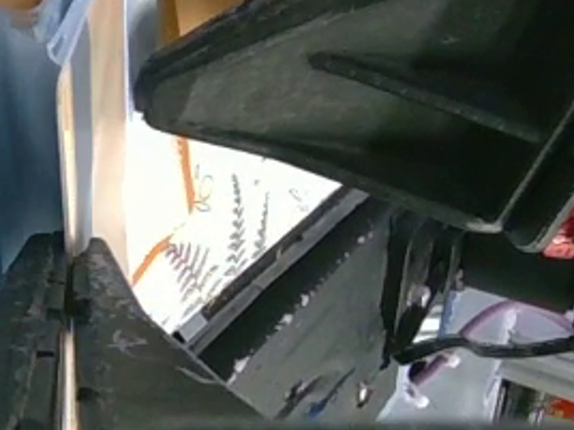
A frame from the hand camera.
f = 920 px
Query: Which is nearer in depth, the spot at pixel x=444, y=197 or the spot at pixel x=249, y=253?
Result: The spot at pixel x=444, y=197.
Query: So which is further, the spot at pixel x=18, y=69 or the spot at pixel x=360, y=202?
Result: The spot at pixel x=360, y=202.
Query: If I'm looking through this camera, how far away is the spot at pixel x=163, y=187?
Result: 216 mm.
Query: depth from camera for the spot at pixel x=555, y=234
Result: 201 mm.
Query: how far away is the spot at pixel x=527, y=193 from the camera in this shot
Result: 200 mm.
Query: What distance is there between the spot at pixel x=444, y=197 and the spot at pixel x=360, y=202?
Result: 192 mm.
